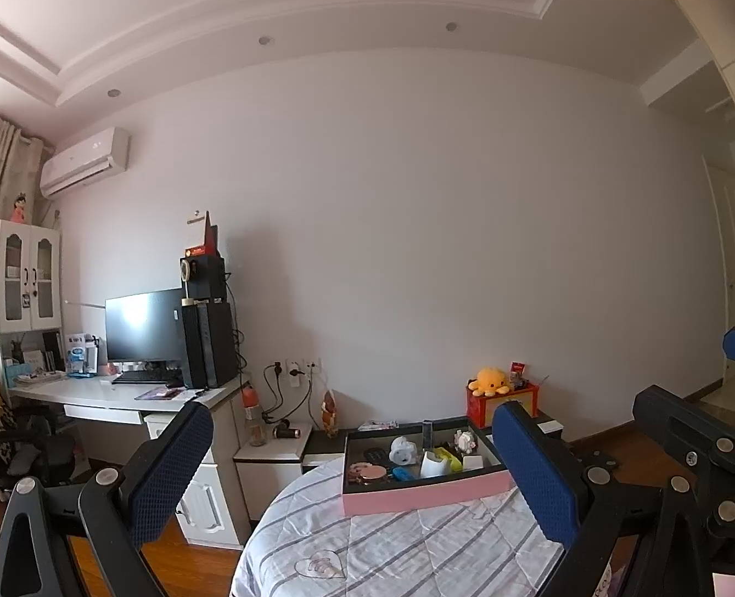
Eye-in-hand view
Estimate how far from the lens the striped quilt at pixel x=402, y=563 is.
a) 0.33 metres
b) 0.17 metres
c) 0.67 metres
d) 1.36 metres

a) 0.33 metres

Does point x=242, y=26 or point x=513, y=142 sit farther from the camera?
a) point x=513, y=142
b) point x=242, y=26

a) point x=513, y=142

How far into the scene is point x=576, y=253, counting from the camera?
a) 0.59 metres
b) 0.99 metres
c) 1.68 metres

c) 1.68 metres

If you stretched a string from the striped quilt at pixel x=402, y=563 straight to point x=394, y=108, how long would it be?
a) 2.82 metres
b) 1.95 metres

b) 1.95 metres

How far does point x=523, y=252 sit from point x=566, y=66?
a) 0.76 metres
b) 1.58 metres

b) 1.58 metres

